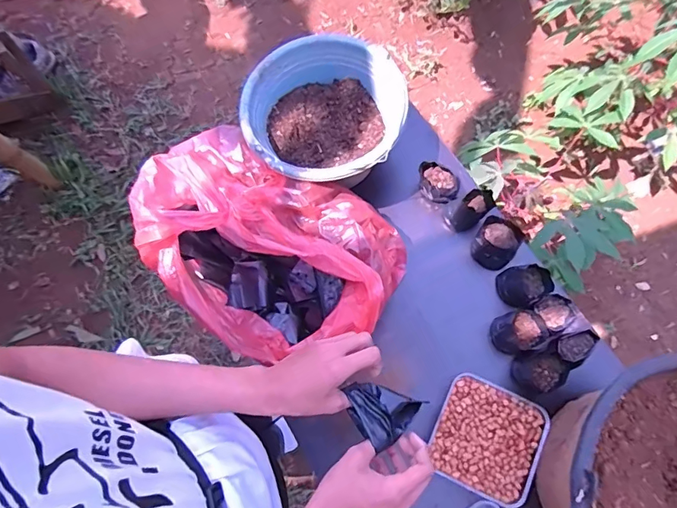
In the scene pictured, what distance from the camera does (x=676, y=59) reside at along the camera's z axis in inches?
41.51

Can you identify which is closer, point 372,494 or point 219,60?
point 372,494

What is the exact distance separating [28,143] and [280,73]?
1.30 m

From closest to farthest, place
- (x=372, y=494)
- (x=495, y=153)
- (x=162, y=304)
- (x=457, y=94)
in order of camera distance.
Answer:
(x=372, y=494) < (x=495, y=153) < (x=162, y=304) < (x=457, y=94)

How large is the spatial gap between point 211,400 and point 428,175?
0.51 metres

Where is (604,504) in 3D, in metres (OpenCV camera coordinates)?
(0.289, 0.272, 0.478)

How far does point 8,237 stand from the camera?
1551 millimetres

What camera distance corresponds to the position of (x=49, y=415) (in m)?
0.30

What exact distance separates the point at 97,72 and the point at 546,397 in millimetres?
1882

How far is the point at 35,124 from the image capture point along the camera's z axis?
1644 mm

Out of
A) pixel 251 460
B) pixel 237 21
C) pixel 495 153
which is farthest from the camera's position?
pixel 237 21

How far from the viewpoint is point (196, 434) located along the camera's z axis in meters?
0.47

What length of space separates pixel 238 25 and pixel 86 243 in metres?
1.11

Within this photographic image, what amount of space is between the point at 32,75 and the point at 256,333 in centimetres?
156.8

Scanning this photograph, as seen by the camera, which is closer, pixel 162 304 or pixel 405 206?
pixel 405 206

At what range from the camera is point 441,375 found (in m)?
0.72

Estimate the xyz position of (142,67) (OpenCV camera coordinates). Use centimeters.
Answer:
(-75.9, -72.4, 179.5)

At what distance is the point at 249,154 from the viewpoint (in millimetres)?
744

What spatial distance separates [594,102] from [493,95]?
580mm

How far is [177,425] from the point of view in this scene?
1.534 feet

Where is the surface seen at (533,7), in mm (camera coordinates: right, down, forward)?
(863, -1091, 1963)

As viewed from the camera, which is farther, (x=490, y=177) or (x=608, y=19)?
(x=608, y=19)

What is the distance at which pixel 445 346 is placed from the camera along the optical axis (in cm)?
73.1
